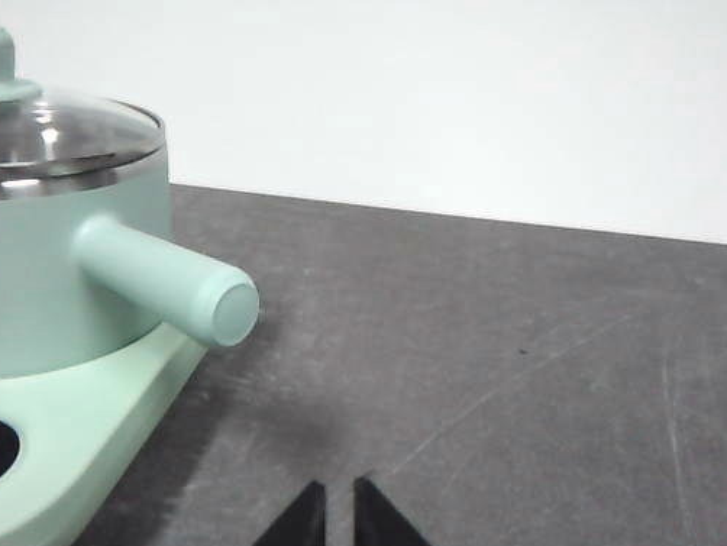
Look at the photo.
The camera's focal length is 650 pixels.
1. How far left/right, up/down and in/out from the fingertips is the steamer at (0, 277) (cm)?
14 centimeters left, then 0 centimeters up, then 15 centimeters forward
